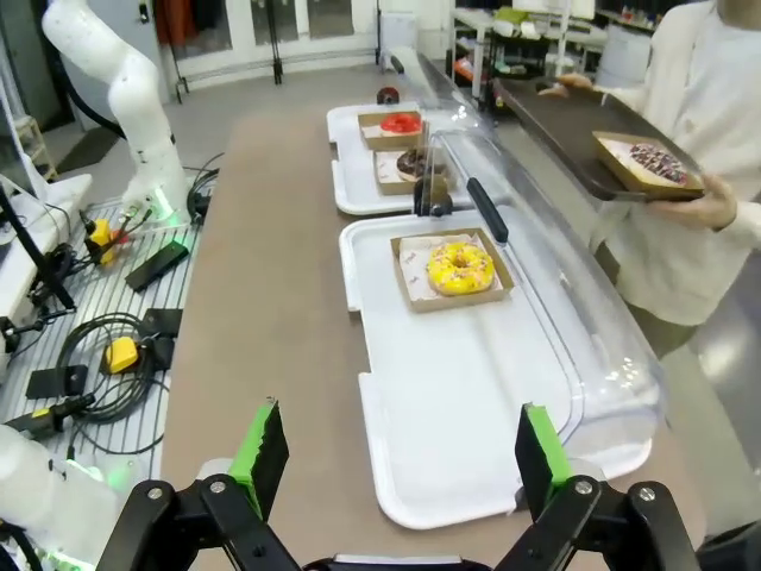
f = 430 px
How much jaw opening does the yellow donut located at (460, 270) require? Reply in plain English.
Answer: Around 92 millimetres, I'd say.
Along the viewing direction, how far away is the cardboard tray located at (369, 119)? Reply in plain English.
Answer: The cardboard tray located at (369, 119) sits about 950 millimetres away.
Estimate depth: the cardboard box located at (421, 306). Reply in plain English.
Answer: It's 558 millimetres away.
